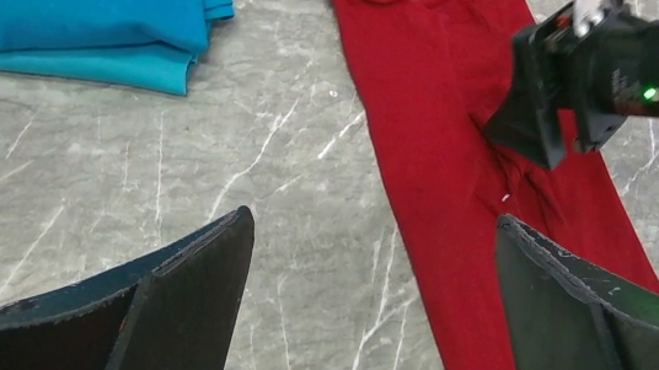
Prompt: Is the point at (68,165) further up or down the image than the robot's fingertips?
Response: up

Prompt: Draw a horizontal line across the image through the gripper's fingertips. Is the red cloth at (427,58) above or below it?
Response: above

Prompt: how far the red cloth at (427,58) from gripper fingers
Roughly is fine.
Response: about 35 centimetres

